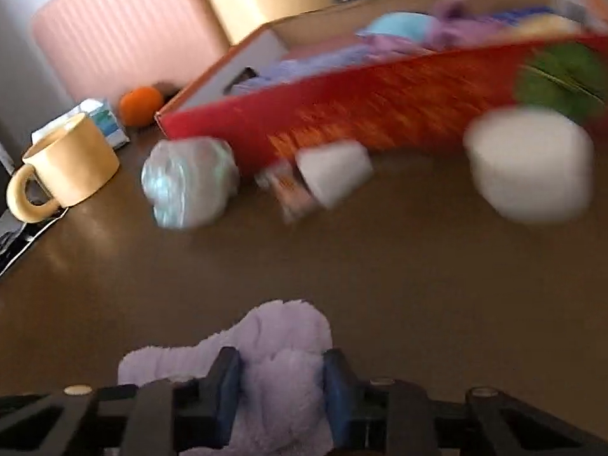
To make the pale green wrapped ball's bounding box enclose the white round puff as well, do you extend it on the left or right side? right
If this photo were printed on thin paper and viewed through the back against a light, would the white round puff appear to the right or left of the white wedge? left
Reading the image from right to left, which do you come to first, the yellow mug or the pale green wrapped ball? the pale green wrapped ball
The yellow mug sits toward which compass direction, west or east, if this photo was taken with the camera level and looking north? west
